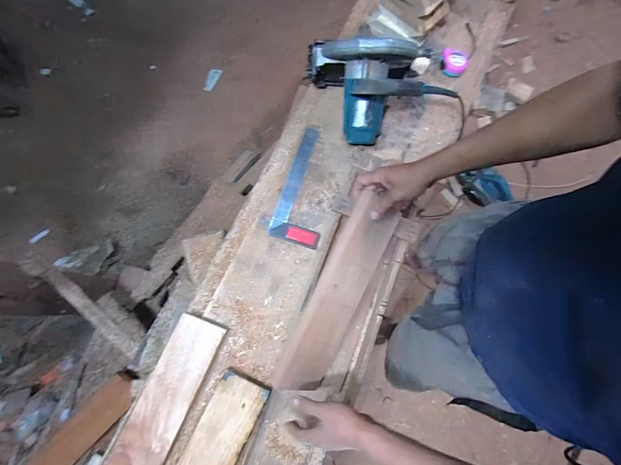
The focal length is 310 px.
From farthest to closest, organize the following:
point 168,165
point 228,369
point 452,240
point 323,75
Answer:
point 168,165 > point 323,75 > point 228,369 > point 452,240

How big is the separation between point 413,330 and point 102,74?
2.093 meters

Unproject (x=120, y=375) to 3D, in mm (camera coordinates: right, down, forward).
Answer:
(-583, 440, 964)

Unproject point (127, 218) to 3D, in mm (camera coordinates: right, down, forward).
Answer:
(-938, -70, 1611)

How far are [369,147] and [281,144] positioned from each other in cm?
23.1

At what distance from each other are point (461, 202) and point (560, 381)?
127.0 cm

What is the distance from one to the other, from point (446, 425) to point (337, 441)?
100.2 centimetres

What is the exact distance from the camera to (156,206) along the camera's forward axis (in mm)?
1651

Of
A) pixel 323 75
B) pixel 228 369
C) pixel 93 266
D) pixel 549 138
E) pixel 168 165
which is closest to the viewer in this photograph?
pixel 549 138

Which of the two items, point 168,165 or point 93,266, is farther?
point 168,165

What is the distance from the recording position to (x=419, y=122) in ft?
2.766

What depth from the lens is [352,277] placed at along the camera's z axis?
600mm

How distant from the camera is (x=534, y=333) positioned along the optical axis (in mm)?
335

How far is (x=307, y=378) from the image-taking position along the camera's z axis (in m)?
0.613

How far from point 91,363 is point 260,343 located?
2.314 feet

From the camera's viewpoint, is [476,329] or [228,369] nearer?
[476,329]

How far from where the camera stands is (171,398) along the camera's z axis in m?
0.661

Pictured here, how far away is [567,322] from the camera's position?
28.3 cm

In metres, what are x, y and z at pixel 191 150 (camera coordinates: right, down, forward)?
(-0.650, -0.449, 1.721)

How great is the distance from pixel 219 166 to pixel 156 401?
1.300 metres

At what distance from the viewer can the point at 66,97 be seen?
6.039ft

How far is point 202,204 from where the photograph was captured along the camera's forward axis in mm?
1269

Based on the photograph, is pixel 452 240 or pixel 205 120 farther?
pixel 205 120
